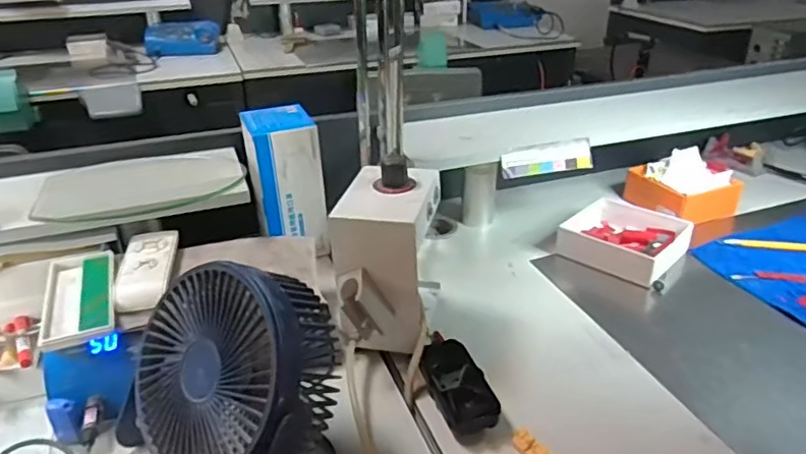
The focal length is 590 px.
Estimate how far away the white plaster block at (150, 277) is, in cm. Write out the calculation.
Opposite edges: (156, 231), (132, 312)
Actual size ≈ 8.8 cm
Size in pixels = sqrt((156 - 132)^2 + (312 - 231)^2) = 84 px
Distance = focal length * actual size / size in pixels = 590 * 8.8 / 84 = 61.8 cm
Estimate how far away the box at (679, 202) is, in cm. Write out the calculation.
Opposite edges: (623, 187), (738, 204)
Actual size ≈ 18.0 cm
Size in pixels = sqrt((738 - 623)^2 + (204 - 187)^2) = 116 px
Distance = focal length * actual size / size in pixels = 590 * 18.0 / 116 = 91.6 cm
